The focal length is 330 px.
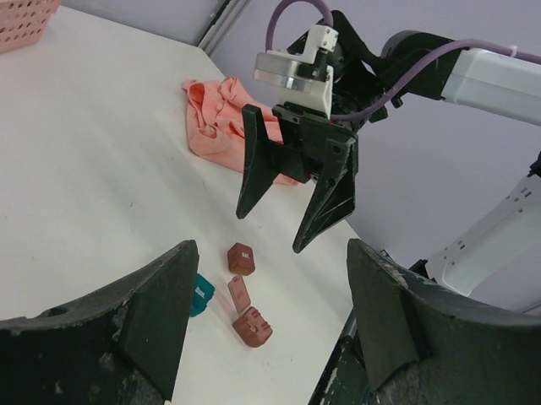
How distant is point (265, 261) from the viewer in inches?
19.11

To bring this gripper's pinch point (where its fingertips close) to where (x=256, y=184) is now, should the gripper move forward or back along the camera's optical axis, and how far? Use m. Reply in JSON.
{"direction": "forward", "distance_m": 0.220}

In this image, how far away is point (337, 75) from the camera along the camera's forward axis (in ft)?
1.140

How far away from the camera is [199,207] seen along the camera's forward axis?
1.509 ft

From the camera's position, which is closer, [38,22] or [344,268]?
[38,22]

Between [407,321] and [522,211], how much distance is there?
424 millimetres

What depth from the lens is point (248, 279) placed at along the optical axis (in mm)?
437

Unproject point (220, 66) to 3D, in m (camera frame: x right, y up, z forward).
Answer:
(-0.156, 0.380, 0.919)

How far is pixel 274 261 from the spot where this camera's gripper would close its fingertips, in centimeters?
36.0

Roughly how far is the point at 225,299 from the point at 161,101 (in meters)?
0.368

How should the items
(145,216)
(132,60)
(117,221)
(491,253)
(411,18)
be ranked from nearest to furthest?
(117,221)
(145,216)
(491,253)
(132,60)
(411,18)

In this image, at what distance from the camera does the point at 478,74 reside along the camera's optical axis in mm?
322

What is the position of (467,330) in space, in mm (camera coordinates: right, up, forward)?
(32, -22, 55)

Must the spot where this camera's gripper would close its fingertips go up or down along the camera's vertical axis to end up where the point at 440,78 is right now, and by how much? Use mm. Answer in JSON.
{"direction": "up", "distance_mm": 143}

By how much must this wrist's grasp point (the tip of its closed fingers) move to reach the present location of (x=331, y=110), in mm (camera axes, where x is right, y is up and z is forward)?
(60, 114, 193)

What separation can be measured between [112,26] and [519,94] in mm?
662

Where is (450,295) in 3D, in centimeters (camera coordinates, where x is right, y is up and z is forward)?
(4.4, -2.4, 8.3)

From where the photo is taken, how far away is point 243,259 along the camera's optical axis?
0.420m

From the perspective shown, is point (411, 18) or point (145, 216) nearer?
point (145, 216)

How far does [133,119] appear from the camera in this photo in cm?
48.2

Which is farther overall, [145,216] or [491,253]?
[491,253]

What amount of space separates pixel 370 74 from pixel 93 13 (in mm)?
581

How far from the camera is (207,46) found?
898 mm

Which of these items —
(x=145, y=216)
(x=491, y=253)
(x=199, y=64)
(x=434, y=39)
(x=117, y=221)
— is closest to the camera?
(x=434, y=39)

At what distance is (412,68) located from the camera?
31.6 centimetres

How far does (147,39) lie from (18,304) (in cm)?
60.7

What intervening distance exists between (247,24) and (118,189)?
0.666 m
